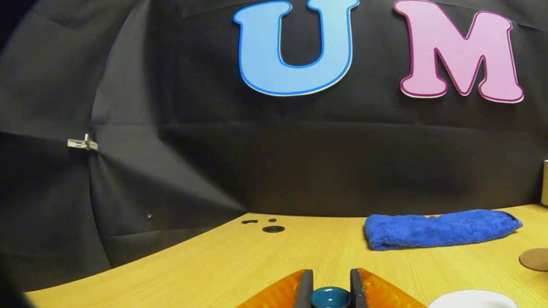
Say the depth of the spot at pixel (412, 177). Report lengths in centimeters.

52.2

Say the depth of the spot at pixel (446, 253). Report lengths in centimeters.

30.8

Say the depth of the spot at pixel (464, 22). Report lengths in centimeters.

39.2

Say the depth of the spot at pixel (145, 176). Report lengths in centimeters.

63.7

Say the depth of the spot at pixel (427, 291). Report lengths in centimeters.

21.1

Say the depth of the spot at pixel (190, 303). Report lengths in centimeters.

22.7

